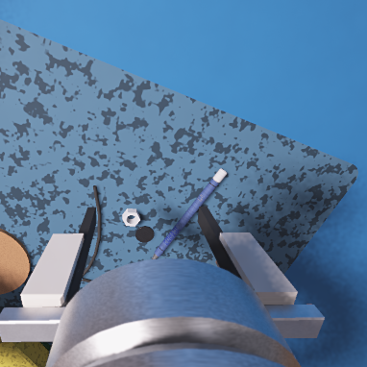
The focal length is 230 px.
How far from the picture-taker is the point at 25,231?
21.7cm

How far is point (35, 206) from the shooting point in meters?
0.209

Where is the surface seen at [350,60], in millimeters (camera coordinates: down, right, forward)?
(-109, 140, 232)

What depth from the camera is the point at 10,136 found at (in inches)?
6.97

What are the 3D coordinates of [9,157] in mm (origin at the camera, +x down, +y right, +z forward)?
(-24, -163, 183)

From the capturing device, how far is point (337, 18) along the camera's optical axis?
21.4 centimetres

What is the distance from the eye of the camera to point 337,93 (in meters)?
0.242

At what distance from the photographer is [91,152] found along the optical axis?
202 mm

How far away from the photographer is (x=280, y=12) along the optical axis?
0.655 feet

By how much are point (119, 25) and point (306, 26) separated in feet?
0.505

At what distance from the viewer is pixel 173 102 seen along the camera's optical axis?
20.3cm

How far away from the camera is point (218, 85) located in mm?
210

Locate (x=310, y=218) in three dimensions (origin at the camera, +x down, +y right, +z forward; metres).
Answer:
(0.038, 0.135, 0.295)

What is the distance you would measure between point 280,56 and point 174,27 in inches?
3.74
